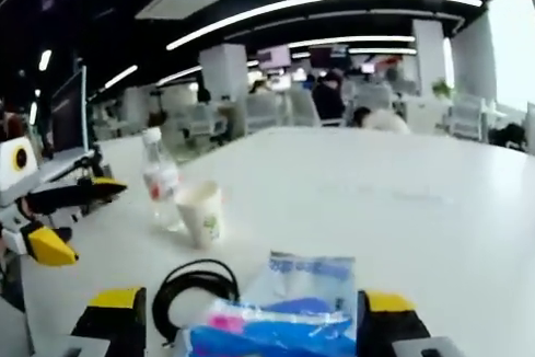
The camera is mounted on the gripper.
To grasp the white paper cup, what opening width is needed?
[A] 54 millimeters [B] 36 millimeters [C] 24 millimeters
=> A
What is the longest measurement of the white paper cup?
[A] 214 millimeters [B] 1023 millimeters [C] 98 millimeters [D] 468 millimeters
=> C
